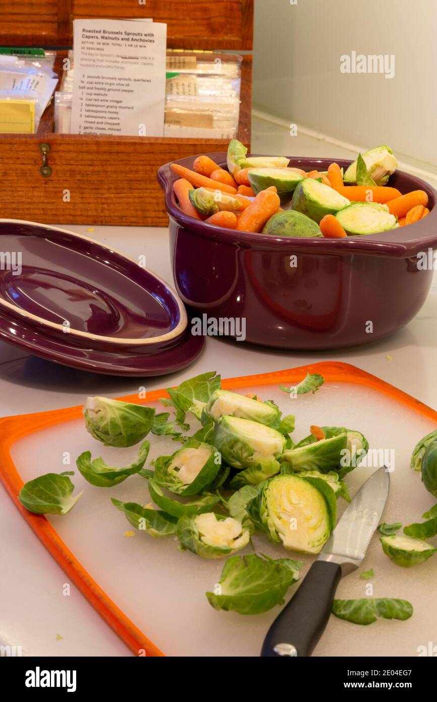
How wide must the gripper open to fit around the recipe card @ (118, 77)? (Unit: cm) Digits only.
9.7
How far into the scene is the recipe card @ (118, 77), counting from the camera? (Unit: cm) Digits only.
119.4
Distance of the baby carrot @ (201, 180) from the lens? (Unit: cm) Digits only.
92.9
